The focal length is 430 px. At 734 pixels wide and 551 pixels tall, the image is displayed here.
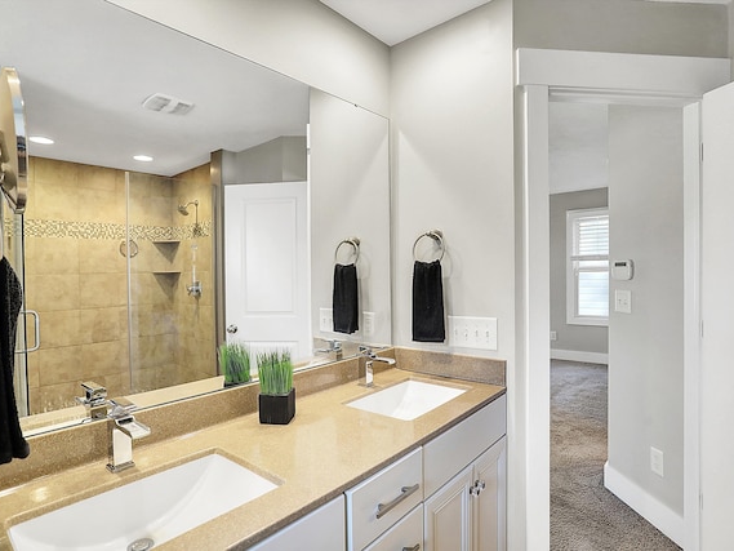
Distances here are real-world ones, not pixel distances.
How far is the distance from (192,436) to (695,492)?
2.06 meters

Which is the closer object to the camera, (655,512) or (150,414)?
(150,414)

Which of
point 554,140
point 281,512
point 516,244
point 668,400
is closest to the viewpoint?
point 281,512

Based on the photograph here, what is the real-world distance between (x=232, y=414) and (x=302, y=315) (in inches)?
19.6

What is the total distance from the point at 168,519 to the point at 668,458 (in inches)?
89.1

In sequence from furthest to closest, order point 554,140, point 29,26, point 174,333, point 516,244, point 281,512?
point 554,140, point 516,244, point 174,333, point 29,26, point 281,512

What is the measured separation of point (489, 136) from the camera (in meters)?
1.76

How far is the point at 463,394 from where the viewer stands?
1650 millimetres

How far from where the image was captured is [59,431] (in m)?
1.03

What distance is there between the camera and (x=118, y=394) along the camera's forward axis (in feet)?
3.86

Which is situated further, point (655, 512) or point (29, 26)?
point (655, 512)

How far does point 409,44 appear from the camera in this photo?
2042mm

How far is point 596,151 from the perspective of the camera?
4.22 metres

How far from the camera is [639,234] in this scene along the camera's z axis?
2.27 metres

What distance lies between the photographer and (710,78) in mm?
1767

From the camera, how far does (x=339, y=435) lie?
4.10 ft

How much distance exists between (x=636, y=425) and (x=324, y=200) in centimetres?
206

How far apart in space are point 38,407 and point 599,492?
109 inches

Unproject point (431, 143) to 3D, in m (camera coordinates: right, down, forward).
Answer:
(0.30, -0.60, 1.94)

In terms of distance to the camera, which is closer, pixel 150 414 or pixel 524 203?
pixel 150 414

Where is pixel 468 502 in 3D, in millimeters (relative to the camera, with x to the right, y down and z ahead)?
(354, 787, 1471)

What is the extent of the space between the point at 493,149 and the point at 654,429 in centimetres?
168

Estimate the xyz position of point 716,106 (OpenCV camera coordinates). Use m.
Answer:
(1.40, -0.68, 1.68)
